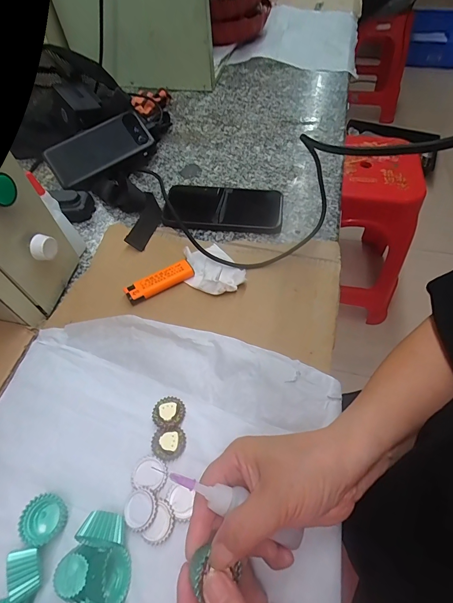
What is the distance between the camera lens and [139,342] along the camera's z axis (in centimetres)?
33.0

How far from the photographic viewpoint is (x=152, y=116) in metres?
0.652

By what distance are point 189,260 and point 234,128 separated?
340mm

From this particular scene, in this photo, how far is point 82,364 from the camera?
33.0 cm

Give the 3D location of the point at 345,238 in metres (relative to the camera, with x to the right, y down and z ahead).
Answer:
(0.502, -0.267, 1.400)

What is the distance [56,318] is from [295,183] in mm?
379

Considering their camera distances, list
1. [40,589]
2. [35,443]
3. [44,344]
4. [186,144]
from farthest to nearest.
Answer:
1. [186,144]
2. [44,344]
3. [35,443]
4. [40,589]

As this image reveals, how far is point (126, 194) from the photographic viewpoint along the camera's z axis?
466mm

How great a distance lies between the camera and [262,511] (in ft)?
0.643

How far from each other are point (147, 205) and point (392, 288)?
0.863 m

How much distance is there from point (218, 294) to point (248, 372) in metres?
0.100

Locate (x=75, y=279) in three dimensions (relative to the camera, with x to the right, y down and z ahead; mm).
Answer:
(-188, -27, 413)

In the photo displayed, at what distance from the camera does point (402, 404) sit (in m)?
0.249

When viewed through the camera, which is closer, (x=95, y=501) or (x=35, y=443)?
(x=95, y=501)

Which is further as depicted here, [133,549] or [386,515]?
[386,515]

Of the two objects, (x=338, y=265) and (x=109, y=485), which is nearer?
(x=109, y=485)

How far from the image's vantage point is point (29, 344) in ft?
1.126

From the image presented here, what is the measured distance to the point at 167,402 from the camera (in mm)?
302

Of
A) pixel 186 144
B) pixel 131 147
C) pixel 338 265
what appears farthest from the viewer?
pixel 186 144

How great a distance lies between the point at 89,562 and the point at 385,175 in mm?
997

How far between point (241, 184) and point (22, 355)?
1.216 feet

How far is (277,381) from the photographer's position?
305mm

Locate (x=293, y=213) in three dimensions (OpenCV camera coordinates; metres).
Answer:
(0.093, -0.123, 0.462)
